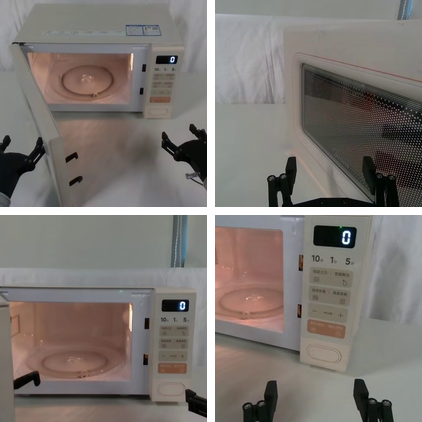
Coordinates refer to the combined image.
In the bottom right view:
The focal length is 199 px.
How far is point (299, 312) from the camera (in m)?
0.314
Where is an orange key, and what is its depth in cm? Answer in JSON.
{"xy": [326, 329], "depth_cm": 30.2}
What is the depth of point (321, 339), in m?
0.312
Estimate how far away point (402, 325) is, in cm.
51.8
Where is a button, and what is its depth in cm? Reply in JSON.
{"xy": [323, 352], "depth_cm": 32.2}
